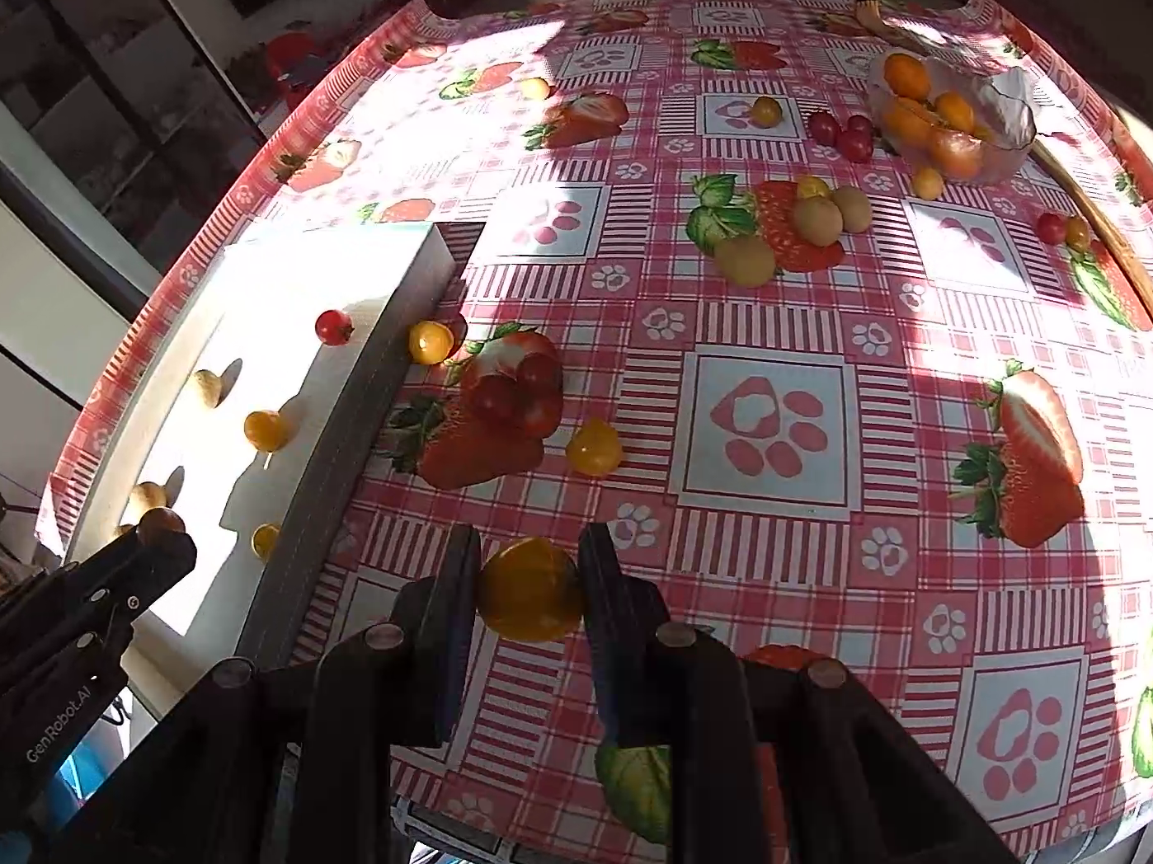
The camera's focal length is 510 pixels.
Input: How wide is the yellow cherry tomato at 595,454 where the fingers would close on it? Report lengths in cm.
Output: 2 cm, roughly.
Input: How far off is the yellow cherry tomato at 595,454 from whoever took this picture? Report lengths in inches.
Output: The camera is 7 in from the yellow cherry tomato at 595,454.
